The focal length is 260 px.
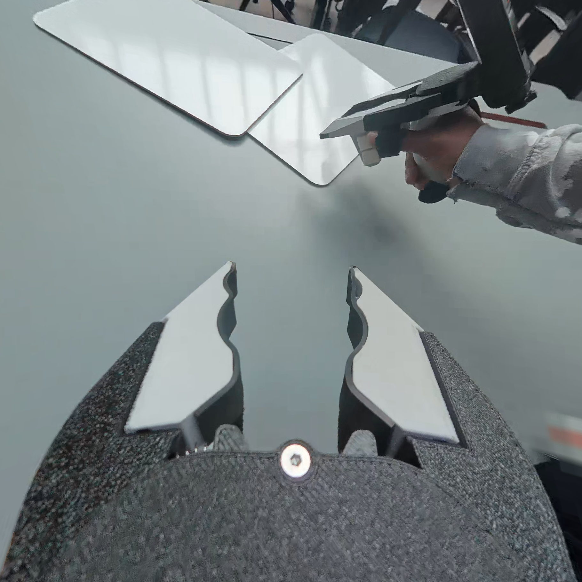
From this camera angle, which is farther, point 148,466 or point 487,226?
point 487,226

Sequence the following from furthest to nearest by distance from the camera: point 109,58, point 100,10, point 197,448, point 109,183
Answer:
point 100,10 → point 109,58 → point 109,183 → point 197,448

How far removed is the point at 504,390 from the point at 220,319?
36.5 cm

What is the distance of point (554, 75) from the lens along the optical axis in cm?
124.8

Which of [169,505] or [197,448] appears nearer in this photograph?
[169,505]

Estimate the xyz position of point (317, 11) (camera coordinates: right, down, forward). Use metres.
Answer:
(0.161, -1.693, 1.590)

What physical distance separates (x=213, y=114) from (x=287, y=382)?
0.360 m

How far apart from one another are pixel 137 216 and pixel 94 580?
30.5cm

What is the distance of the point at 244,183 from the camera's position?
330 millimetres

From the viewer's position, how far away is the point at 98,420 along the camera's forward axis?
62mm

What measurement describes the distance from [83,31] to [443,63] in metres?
0.683

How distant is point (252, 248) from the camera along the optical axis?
0.977 ft

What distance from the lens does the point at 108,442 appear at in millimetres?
58

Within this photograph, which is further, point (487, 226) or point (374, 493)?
point (487, 226)

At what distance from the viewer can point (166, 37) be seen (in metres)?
0.394

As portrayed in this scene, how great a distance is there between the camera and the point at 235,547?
4.0cm

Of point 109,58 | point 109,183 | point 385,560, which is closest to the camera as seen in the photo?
point 385,560

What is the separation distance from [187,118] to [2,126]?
193mm

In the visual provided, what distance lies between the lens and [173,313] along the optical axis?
3.85 inches

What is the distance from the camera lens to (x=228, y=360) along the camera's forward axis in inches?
3.08

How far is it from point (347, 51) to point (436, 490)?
0.689m

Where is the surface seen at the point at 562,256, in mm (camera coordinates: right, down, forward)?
(446, -56, 424)

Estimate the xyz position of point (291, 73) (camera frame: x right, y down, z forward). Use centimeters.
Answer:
(0.1, -35.9, 43.1)
